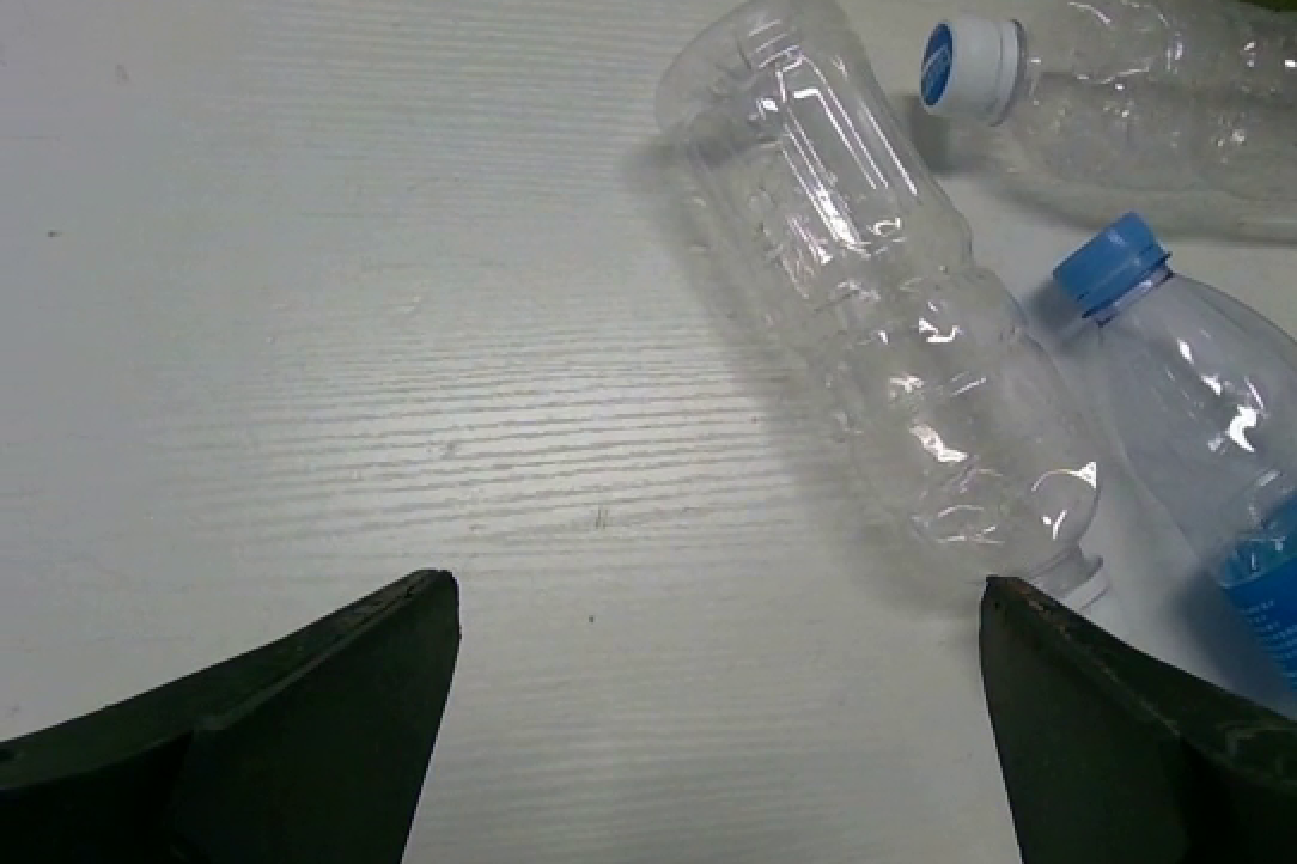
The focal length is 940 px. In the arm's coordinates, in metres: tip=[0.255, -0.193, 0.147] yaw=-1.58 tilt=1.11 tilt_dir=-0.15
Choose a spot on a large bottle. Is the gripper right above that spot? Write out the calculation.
Large bottle: pixel (1140, 87)
Spot straight below the gripper: (607, 635)
Offset right in the image ~ 0.164 m
Offset up in the image ~ 0.181 m
Image right, in the arm's axes = (cos(yaw), sin(yaw)) = (cos(-1.58), sin(-1.58)) = (-0.009, -1.000)
Image up, in the arm's axes = (-sin(yaw), cos(yaw)) = (1.000, -0.009)
Move = offset right * image right + offset up * image up = 0.164 * (-0.009, -1.000) + 0.181 * (1.000, -0.009) = (0.180, -0.166) m
Goal = tip + move = (0.255, -0.193) + (0.180, -0.166) = (0.435, -0.359) m
Length of the move = sqrt(0.180**2 + (-0.166)**2) = 0.245 m
Lined up (within 0.02 m)? 0.245 >= 0.02, so no
